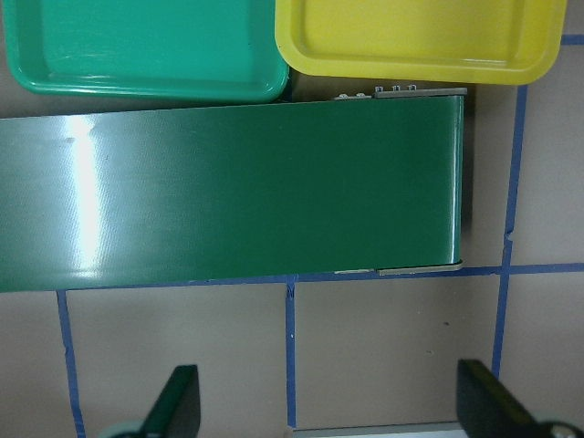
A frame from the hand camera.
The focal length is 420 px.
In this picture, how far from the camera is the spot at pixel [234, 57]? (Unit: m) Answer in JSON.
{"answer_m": 0.405}

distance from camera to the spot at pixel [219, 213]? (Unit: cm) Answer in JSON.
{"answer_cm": 36.9}

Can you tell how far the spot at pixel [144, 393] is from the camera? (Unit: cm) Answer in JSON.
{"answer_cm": 48.2}

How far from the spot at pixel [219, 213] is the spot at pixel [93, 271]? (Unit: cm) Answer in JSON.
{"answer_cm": 12.3}

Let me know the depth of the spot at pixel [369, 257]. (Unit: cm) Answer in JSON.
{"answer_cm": 38.0}

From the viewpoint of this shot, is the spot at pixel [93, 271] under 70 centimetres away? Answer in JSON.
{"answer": true}

